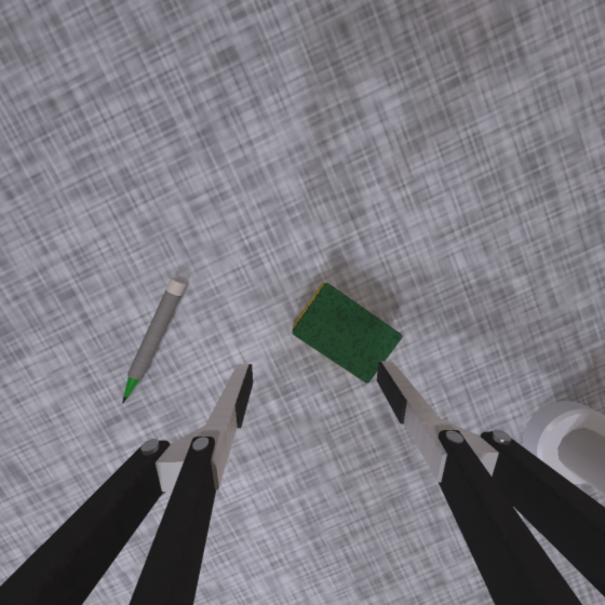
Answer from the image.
The z-distance from the camera to the sponge is 23cm.
Distance from the claw tips to the marker is estimated at 20cm.
Relative to where the gripper currently aims, the spot at <524, 118> lies 22cm right and 18cm up.
Seen from the wrist camera, the sponge is offset from the fingertips by 4cm right.
In this image, the spot at <468, 28> sits on the gripper's right.
In the wrist camera frame, the gripper points at the spot at <468, 28> by going up.
